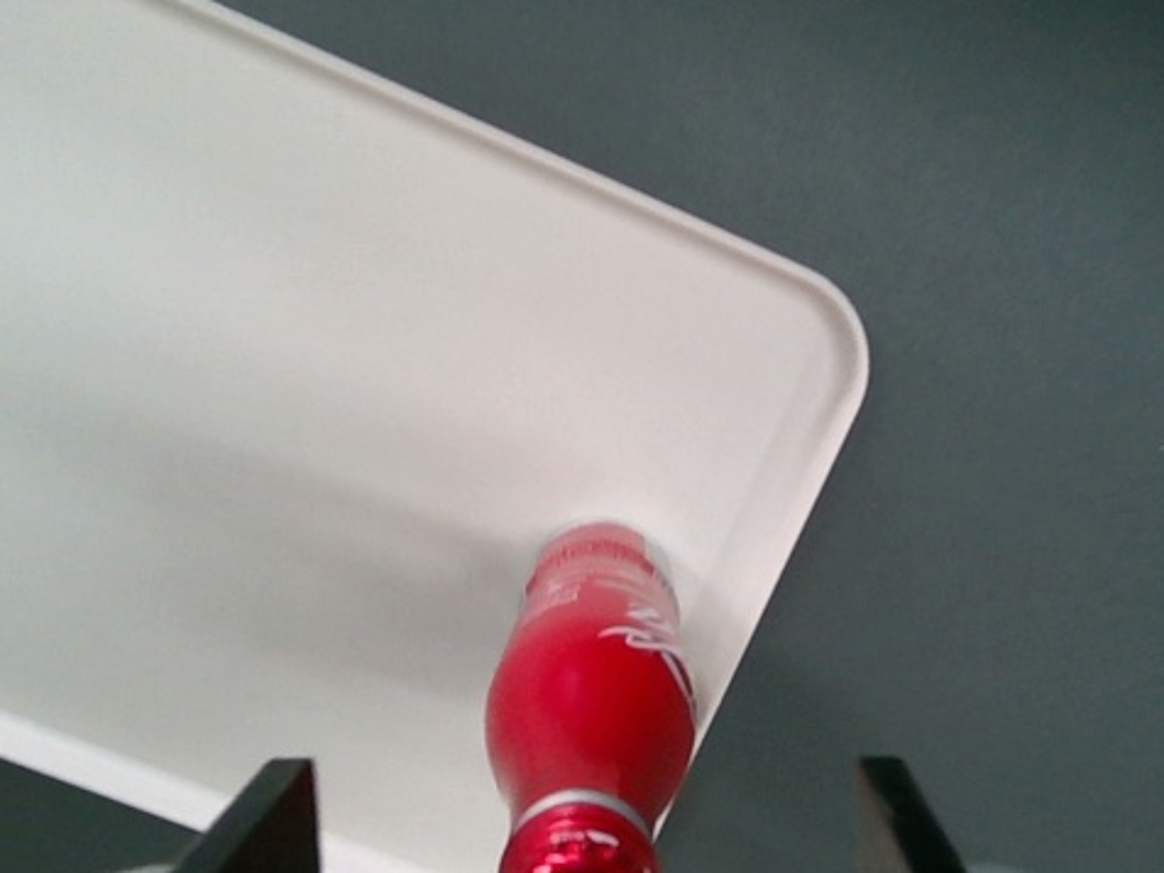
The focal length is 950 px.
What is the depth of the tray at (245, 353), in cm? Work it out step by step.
Real size ~ 25.8 cm
Opposite edges: (61, 778), (376, 78)
Size in pixels = sqrt((376 - 61)**2 + (778 - 78)**2) = 768 px
Depth = focal length * real size / size in pixels = 950 * 25.8 / 768 = 31.9 cm
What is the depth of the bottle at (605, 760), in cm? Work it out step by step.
Real size ~ 4.1 cm
Opposite edges: (492, 760), (688, 760)
Size in pixels = 688 - 492 = 196 px
Depth = focal length * real size / size in pixels = 950 * 4.1 / 196 = 19.9 cm
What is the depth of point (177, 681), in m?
0.319
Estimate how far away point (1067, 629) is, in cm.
33.0
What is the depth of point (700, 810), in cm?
33.5
